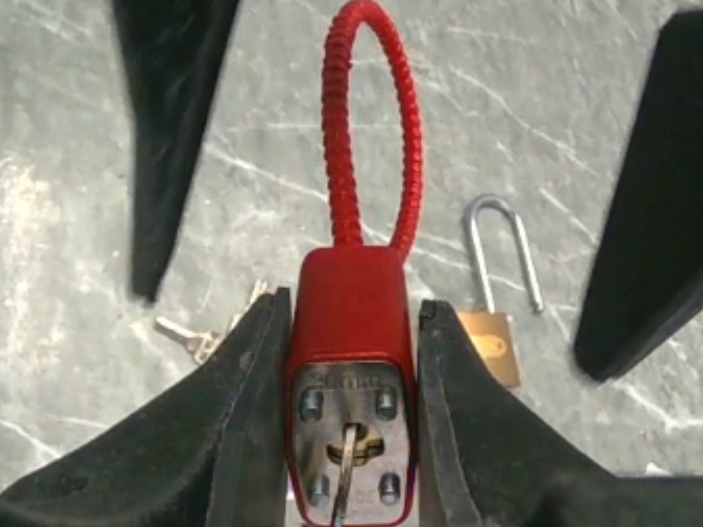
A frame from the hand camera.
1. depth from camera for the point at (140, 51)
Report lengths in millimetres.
117 millimetres.
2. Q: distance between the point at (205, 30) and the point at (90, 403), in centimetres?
35.7 centimetres.
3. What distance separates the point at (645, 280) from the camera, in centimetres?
17.4 centimetres.
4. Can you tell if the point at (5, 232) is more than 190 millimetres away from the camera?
Yes.
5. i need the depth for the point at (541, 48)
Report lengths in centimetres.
66.2 centimetres.
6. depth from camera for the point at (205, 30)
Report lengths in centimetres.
11.3 centimetres.
